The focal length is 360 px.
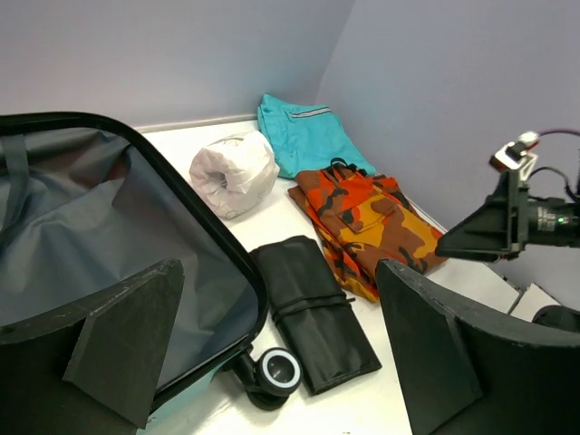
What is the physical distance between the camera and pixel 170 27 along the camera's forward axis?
2.067ft

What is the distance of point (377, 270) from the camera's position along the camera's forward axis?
0.15 meters

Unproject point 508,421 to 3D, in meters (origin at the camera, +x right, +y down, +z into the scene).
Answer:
(0.039, 0.036, 0.063)

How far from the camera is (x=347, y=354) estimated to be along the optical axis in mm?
471

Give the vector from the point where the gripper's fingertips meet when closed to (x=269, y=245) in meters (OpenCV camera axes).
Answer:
(-0.030, 0.019, 0.409)

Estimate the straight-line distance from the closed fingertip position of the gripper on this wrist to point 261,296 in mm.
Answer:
249

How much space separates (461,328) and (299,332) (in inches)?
16.37

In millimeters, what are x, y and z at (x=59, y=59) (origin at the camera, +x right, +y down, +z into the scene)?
(-367, -257, 551)

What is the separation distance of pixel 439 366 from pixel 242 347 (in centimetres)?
28.5

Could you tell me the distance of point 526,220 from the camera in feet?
1.32

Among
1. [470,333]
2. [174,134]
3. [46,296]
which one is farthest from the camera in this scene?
[174,134]

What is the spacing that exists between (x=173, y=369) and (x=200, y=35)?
59.8cm

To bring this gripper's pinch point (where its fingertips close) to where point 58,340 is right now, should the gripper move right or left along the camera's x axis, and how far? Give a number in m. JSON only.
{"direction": "left", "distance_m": 0.041}

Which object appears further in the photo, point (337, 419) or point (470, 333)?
point (337, 419)

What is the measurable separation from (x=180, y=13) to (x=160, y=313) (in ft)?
2.17

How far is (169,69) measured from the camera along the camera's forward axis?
68.6cm

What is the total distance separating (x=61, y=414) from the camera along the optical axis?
73 millimetres

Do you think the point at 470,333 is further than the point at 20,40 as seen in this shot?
No

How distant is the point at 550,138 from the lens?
67.9cm

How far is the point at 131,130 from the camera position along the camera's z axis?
50.7cm

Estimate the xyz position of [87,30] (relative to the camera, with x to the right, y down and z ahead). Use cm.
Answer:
(-32.1, -30.0, 54.8)

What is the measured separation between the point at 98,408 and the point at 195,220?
376 millimetres

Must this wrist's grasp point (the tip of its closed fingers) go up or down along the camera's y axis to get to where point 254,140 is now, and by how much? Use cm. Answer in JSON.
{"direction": "up", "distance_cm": 15.3}

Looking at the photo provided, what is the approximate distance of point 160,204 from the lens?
47.4 centimetres

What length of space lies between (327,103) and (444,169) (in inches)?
15.24

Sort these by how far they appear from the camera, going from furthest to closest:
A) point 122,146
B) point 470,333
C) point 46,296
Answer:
point 122,146, point 46,296, point 470,333

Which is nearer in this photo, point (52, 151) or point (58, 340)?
point (58, 340)
